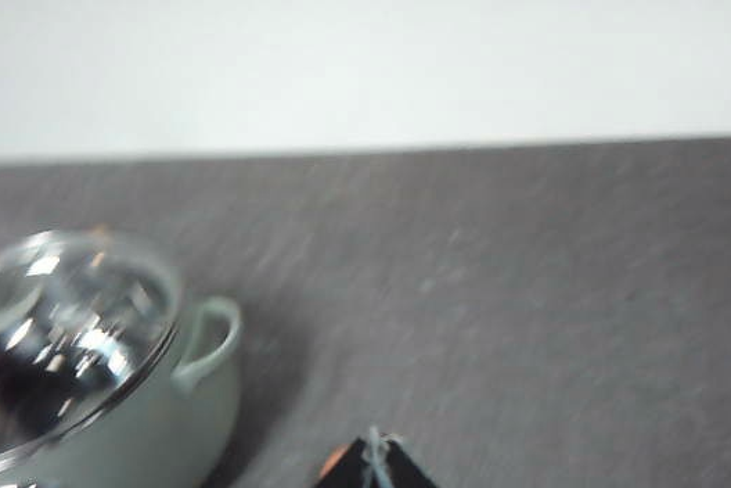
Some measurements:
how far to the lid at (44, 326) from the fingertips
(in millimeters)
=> Approx. 437 millimeters.
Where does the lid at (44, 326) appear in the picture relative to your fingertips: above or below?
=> Above.
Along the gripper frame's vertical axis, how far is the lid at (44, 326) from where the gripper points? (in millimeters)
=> Down 100 millimeters.
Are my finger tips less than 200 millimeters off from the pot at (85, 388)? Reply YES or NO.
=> NO.
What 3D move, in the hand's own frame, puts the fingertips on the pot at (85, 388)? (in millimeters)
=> Left 239 millimeters / down 156 millimeters / forward 343 millimeters.
